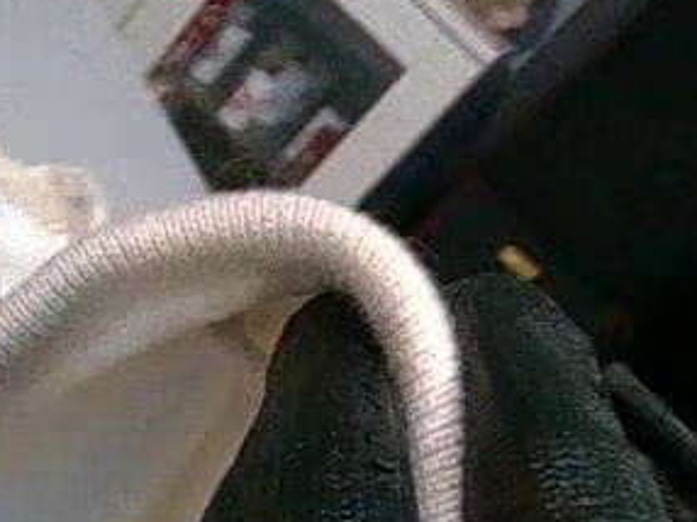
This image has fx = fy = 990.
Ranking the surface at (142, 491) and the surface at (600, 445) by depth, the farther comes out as the surface at (142, 491).
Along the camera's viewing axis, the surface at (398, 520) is 2.5 in out.
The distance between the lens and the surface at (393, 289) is 2.9 in.
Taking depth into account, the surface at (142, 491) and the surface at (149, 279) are 1.2 in apart.
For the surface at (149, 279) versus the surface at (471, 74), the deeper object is the surface at (471, 74).
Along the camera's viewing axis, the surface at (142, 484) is 4.0 in out.
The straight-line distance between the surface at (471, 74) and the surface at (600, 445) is 44.4 in.
